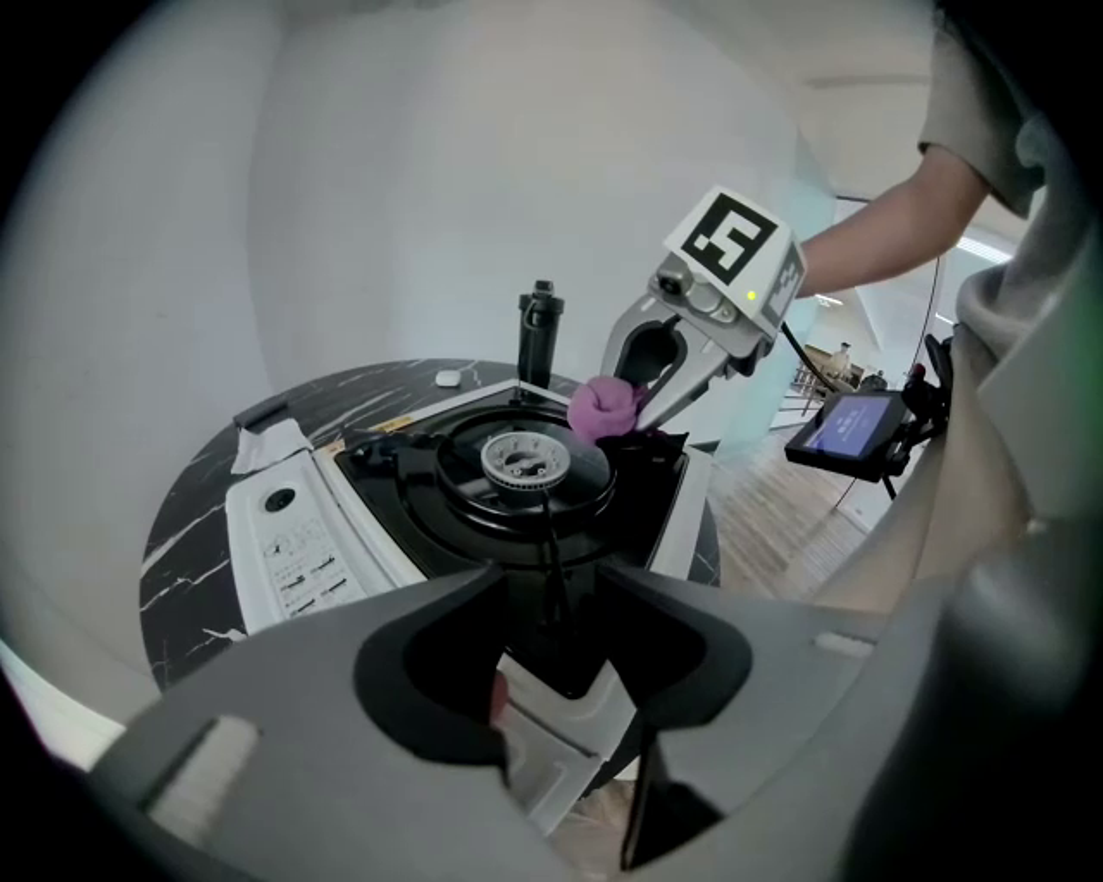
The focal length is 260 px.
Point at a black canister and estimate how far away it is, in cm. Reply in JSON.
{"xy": [543, 333], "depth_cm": 47.4}
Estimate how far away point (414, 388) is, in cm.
48.4
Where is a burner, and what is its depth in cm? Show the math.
Pixel: (521, 460)
Opposite edges: (481, 461), (569, 461)
Apparent size = 569 - 481 = 88 px
Actual size ≈ 6.5 cm
Distance = focal length × actual size / apparent size = 260 × 6.5 / 88 = 19.2 cm
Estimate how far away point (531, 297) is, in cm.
43.9
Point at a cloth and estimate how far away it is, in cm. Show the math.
Pixel: (602, 409)
Opposite edges: (570, 398), (637, 422)
Apparent size = √((637 - 570)² + (422 - 398)²) = 71 px
Actual size ≈ 5.6 cm
Distance = focal length × actual size / apparent size = 260 × 5.6 / 71 = 20.5 cm
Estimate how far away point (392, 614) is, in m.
0.06
